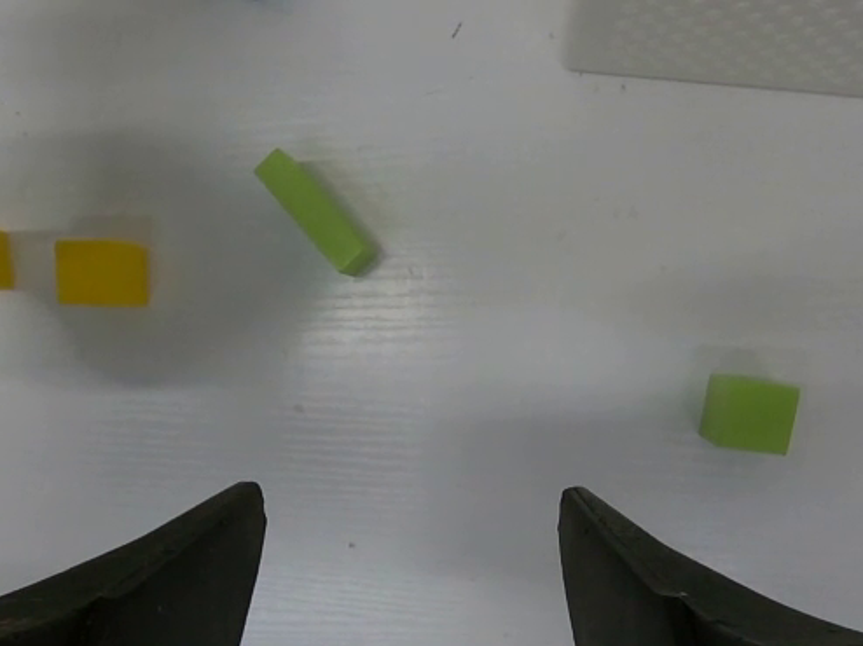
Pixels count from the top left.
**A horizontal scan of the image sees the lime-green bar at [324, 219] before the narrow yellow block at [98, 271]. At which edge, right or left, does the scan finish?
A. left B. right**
A.

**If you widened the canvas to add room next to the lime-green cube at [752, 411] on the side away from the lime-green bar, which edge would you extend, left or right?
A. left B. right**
B.

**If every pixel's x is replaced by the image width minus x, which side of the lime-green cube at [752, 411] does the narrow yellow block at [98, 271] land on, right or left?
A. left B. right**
B.

